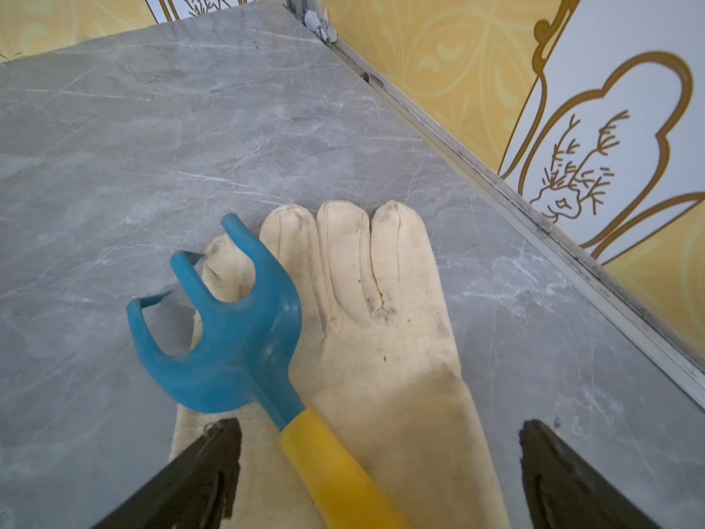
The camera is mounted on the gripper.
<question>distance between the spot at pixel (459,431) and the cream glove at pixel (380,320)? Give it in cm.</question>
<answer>5.9 centimeters</answer>
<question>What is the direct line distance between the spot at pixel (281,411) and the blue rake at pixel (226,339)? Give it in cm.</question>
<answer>3.7 centimeters</answer>
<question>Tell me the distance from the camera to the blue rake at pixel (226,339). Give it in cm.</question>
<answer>13.2 centimeters</answer>
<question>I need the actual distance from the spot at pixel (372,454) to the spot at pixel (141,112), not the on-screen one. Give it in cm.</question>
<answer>30.8 centimeters</answer>
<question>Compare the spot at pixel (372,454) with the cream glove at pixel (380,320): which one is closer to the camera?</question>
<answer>the spot at pixel (372,454)</answer>
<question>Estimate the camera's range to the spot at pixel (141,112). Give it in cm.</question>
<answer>26.9 centimeters</answer>
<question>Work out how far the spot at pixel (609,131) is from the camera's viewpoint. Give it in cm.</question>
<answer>20.6 centimeters</answer>
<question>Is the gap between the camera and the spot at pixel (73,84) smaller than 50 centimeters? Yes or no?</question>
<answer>yes</answer>
